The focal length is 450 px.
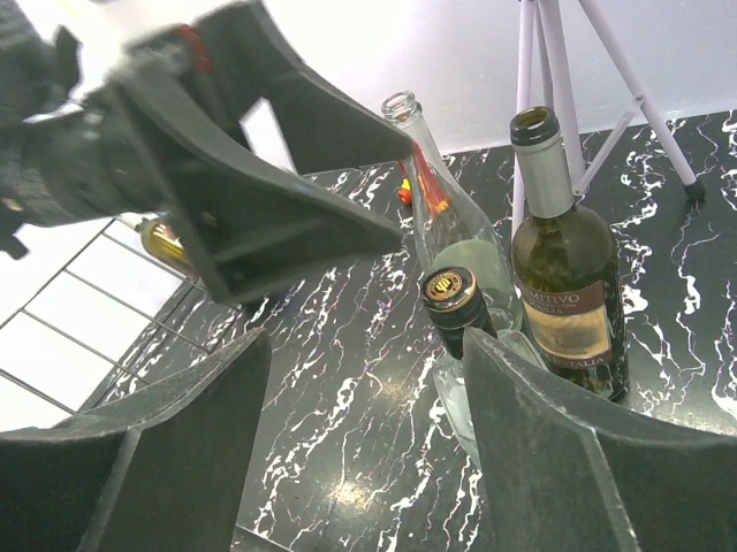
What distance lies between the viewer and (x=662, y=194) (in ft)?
1.881

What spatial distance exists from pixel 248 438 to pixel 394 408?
16.48 inches

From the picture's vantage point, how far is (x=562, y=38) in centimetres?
47.9

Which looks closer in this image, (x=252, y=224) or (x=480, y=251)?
(x=252, y=224)

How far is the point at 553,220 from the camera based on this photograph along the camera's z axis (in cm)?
30.7

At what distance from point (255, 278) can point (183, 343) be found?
67.4 centimetres

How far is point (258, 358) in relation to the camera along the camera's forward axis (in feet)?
0.433

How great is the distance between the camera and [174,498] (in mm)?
76

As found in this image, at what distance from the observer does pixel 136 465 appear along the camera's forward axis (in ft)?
0.207

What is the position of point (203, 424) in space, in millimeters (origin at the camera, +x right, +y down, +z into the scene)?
(-33, 28, 89)

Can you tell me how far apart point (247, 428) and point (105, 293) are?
35.72 inches

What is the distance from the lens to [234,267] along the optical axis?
195 millimetres

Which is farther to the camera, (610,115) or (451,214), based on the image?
(610,115)

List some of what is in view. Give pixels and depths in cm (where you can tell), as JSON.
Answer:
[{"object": "black cap", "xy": [456, 301], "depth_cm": 21.7}, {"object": "dark wine bottle", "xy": [567, 288], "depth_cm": 32.1}, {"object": "tall clear uncapped bottle", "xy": [443, 224]}]

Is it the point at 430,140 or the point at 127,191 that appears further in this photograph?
the point at 430,140

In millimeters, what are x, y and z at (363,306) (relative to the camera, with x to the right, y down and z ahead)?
(-9, 38, 668)

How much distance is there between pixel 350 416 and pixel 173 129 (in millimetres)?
447

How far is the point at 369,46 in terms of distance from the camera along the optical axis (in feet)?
2.587
